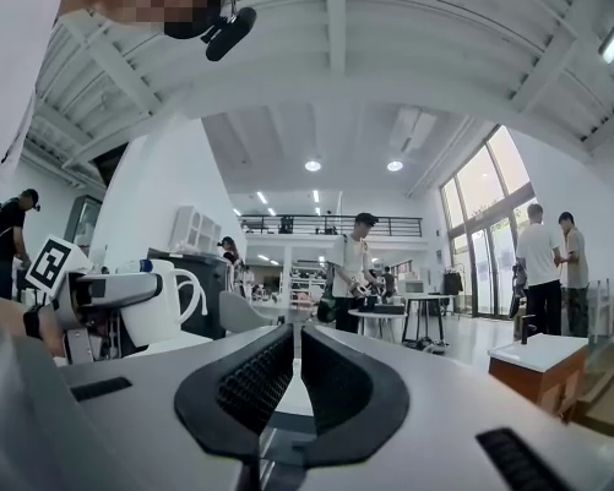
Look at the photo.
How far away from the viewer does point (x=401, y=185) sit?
22.2 feet
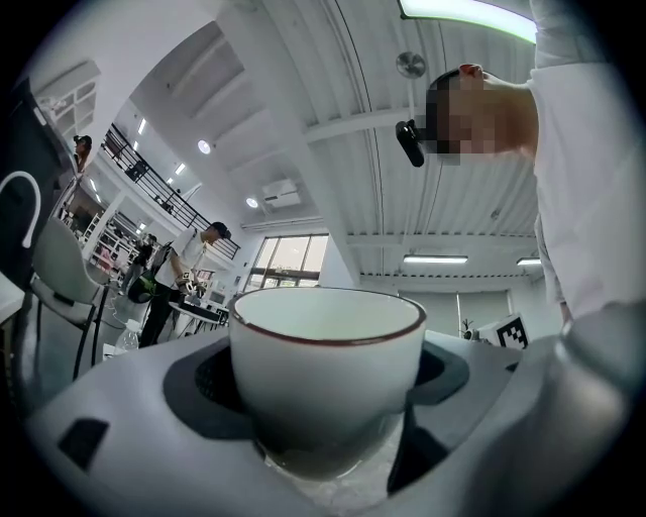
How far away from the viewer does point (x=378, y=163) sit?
4.9 feet
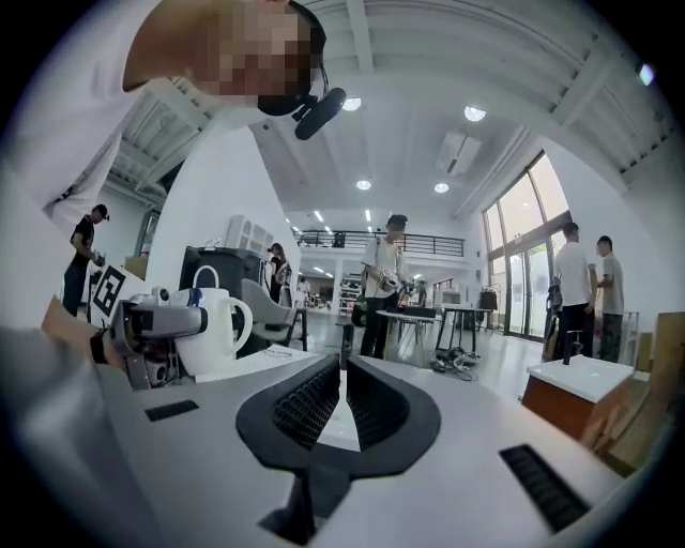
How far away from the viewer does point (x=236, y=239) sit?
7.4 feet
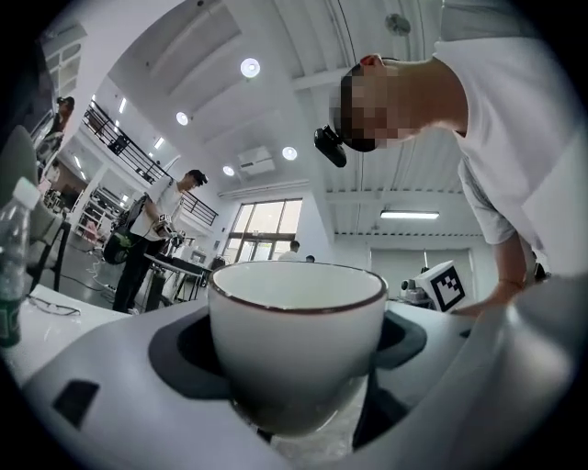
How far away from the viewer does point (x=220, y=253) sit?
17.9 feet
